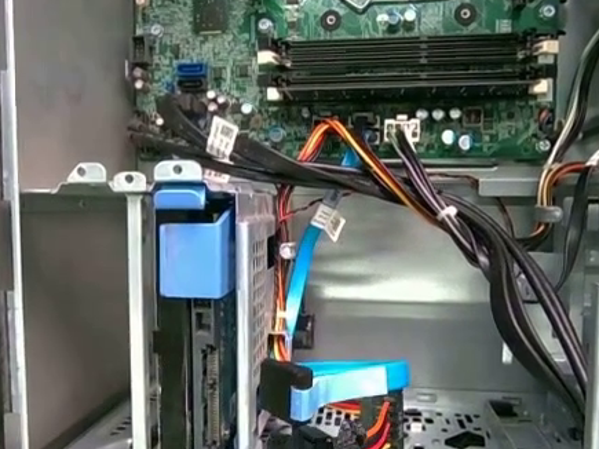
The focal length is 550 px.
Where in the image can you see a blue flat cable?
(349, 383)

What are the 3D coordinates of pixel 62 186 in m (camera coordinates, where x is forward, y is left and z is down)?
(0.197, 0.087, -0.014)

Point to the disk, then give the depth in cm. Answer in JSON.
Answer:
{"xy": [200, 378], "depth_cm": 19.6}

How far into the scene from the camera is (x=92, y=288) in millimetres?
288

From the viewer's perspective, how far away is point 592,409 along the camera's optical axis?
0.563ft

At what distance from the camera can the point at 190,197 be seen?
0.186 metres

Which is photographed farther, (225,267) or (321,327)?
(321,327)

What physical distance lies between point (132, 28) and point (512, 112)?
0.230 metres

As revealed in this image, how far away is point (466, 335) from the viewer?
13.18 inches

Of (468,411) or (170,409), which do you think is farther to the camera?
(468,411)

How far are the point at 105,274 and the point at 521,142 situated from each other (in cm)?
24.5

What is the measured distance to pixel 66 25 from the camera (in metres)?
0.261

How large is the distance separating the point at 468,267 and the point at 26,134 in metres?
0.251

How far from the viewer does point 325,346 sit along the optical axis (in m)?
0.345

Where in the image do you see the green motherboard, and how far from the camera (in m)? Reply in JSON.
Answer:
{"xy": [390, 46], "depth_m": 0.308}

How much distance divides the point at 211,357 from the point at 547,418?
215mm

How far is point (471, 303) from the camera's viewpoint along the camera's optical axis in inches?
13.16

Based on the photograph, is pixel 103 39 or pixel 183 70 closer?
pixel 103 39

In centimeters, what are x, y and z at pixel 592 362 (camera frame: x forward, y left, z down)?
(17.2, -9.2, 4.4)

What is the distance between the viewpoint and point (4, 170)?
18.6cm
